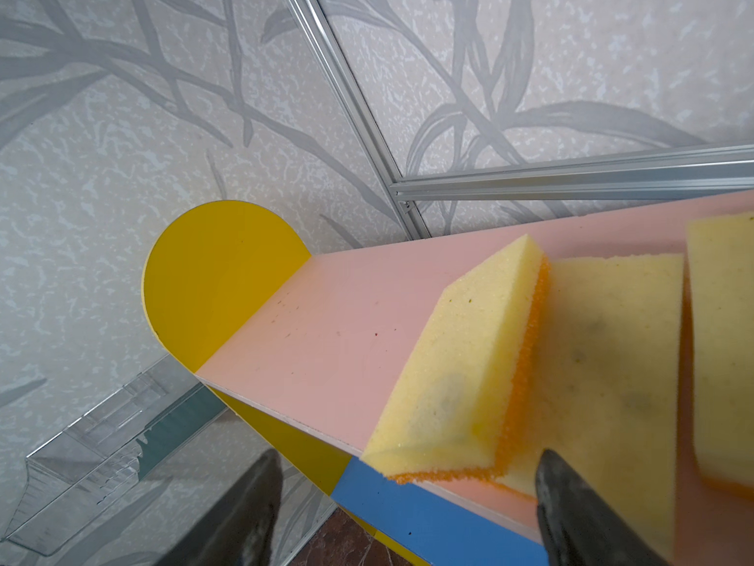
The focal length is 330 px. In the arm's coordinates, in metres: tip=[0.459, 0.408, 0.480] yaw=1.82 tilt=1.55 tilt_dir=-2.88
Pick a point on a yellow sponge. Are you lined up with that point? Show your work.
Yellow sponge: at (444, 434)
Spot straight below the gripper: (458, 539)
Gap right in the picture ~ 0.006 m, ignoring height (the point only appears left of the landing spot because of the viewpoint)
Gap up in the picture ~ 0.023 m
Picture right, in the arm's axes = (cos(yaw), sin(yaw)) = (cos(1.82), sin(1.82)) = (-0.247, 0.969)
Picture up, in the arm's axes = (-sin(yaw), cos(yaw)) = (-0.969, -0.247)
Move = gap right * picture right + gap up * picture up = 0.006 * (-0.247, 0.969) + 0.023 * (-0.969, -0.247) = (-0.024, 0.000) m
New position = tip + move = (0.459, 0.408) + (-0.024, 0.000) = (0.435, 0.408) m
Length of the move = sqrt((-0.024)**2 + 0.000**2) = 0.024 m
Lined up (within 0.02 m)? 0.024 >= 0.02, so no
